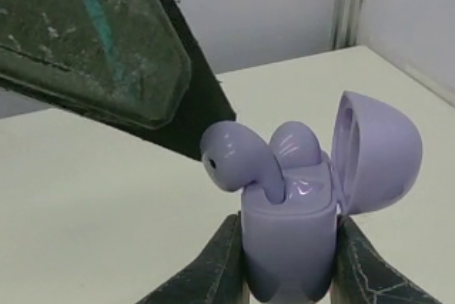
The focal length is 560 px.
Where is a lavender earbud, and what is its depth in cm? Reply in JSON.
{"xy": [237, 159], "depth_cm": 11.8}
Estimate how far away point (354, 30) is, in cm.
89.7
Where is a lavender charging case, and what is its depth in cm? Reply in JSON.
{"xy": [371, 170], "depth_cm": 10.9}
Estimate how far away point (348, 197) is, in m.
0.112
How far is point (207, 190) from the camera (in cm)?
57.5
